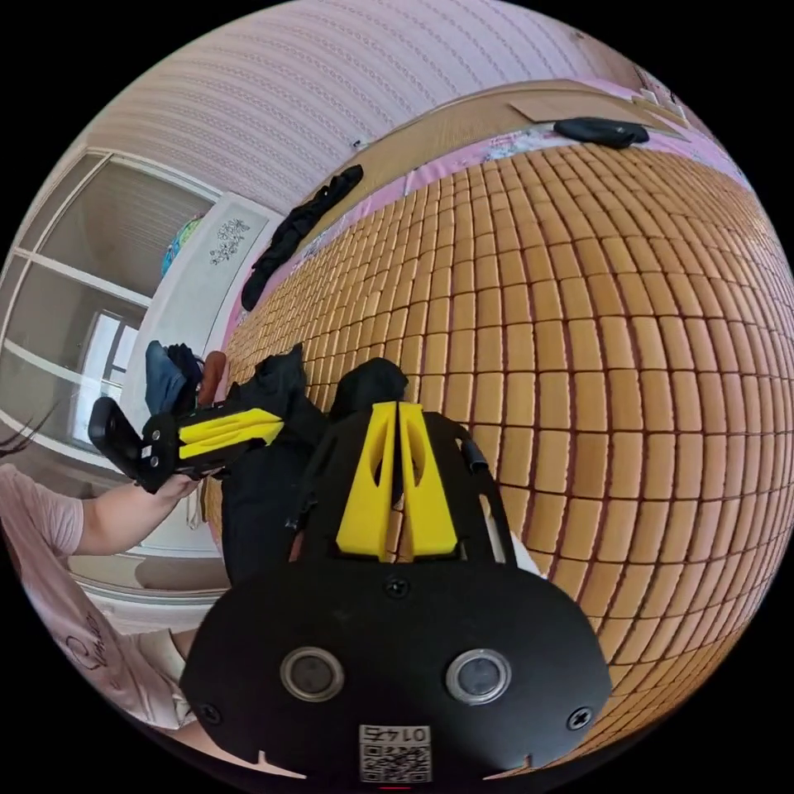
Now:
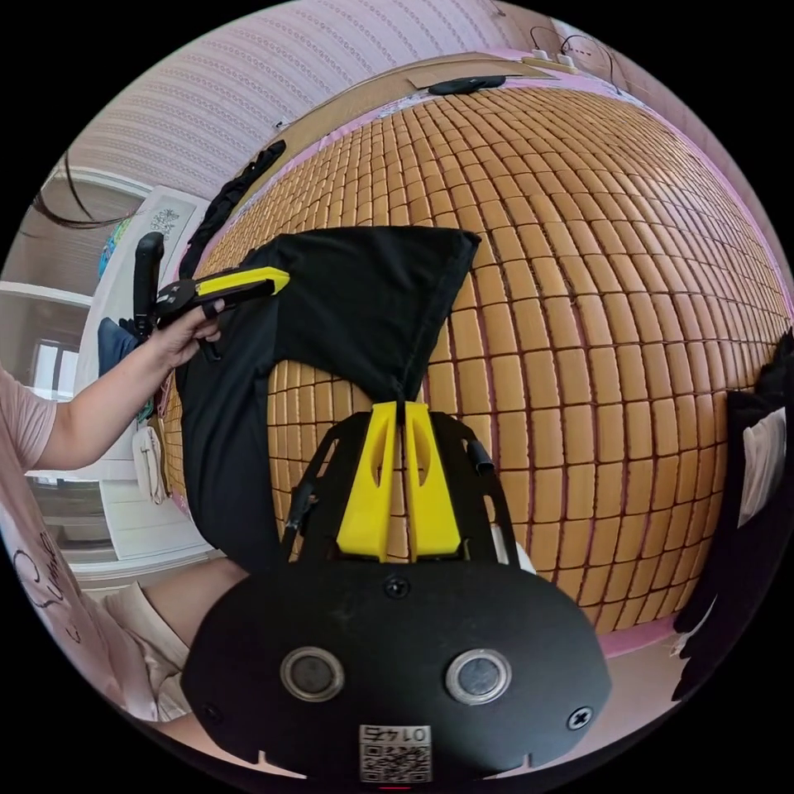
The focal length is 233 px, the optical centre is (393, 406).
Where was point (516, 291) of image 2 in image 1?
[623, 651]
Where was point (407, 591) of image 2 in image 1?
on the gripper
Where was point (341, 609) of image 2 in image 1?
on the gripper
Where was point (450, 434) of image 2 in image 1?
on the gripper
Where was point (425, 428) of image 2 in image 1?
moved
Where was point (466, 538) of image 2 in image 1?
on the gripper
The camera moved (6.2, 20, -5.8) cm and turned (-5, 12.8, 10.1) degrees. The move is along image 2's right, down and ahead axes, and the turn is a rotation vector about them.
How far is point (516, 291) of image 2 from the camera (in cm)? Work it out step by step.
Match in image 1: (623, 651)
Lens distortion: too large to triangulate
Estimated depth ~ 14.2 cm
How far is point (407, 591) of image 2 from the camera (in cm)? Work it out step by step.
Match in image 1: it moves with the camera, so can't triangulate
Estimated depth ~ 4.3 cm
